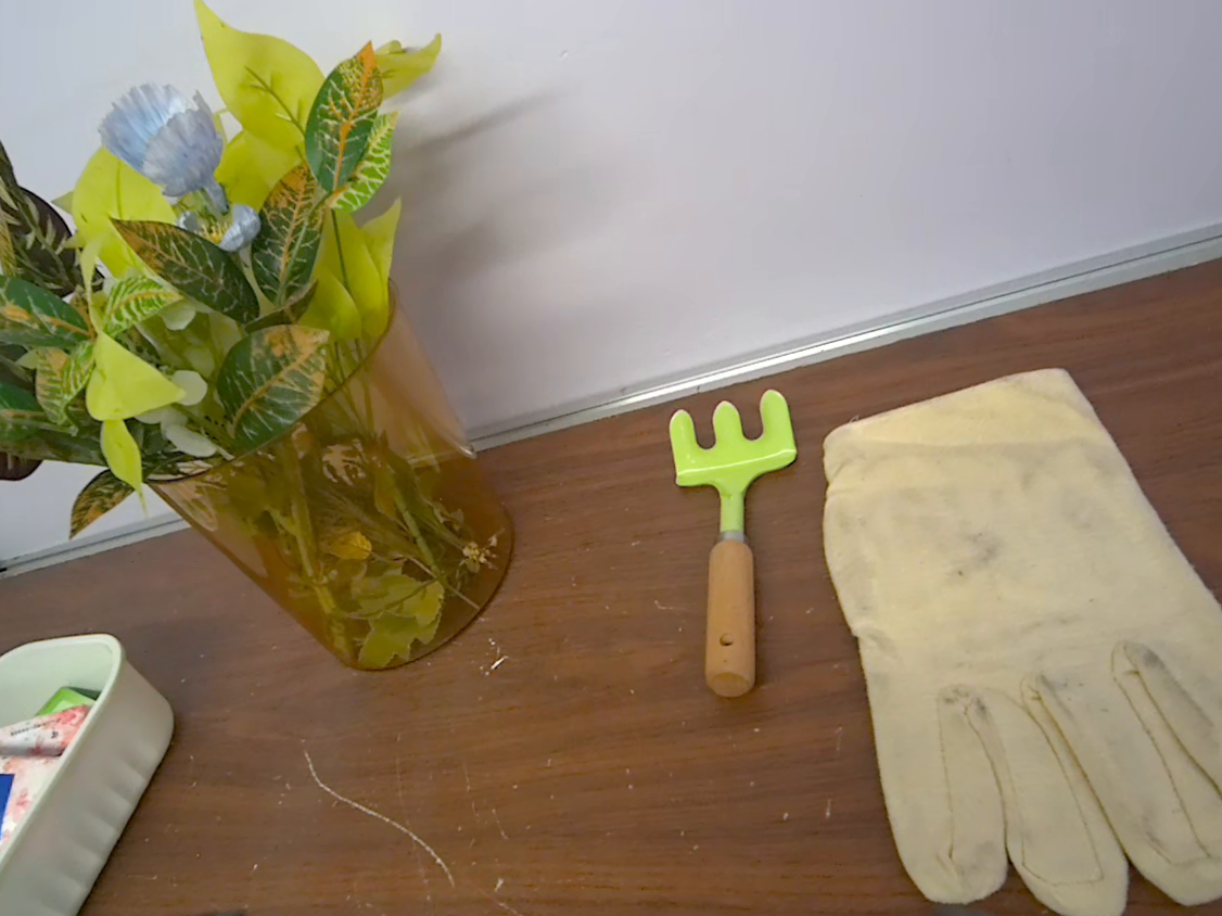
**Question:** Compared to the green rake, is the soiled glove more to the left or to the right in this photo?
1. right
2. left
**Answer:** 1

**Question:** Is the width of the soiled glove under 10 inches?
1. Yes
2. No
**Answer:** 1

